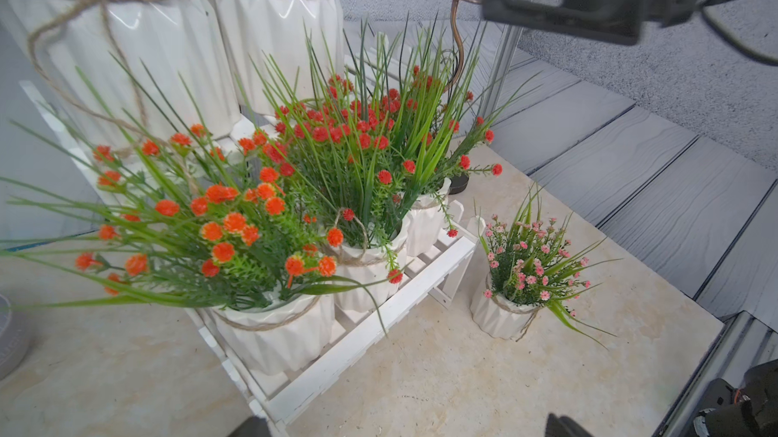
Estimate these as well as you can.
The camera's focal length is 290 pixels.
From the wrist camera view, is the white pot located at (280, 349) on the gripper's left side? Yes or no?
yes
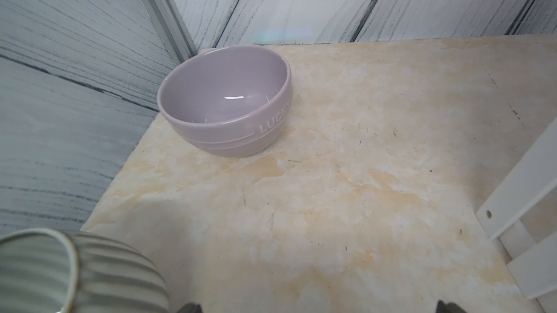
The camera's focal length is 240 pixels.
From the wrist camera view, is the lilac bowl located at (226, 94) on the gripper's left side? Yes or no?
yes
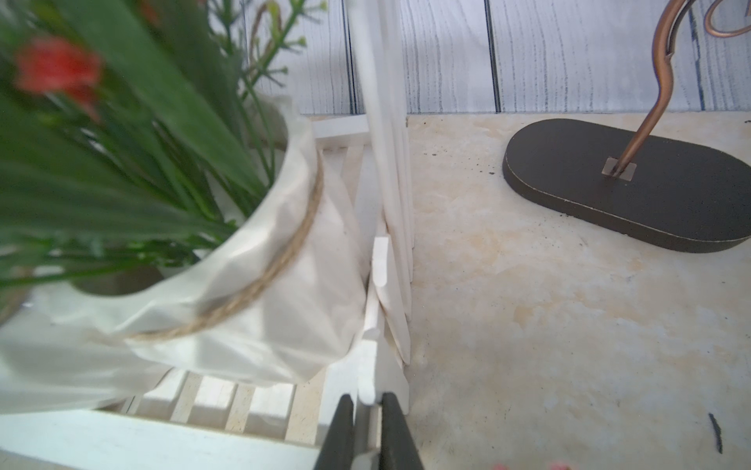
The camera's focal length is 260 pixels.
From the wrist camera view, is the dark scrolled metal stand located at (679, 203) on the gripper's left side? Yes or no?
no
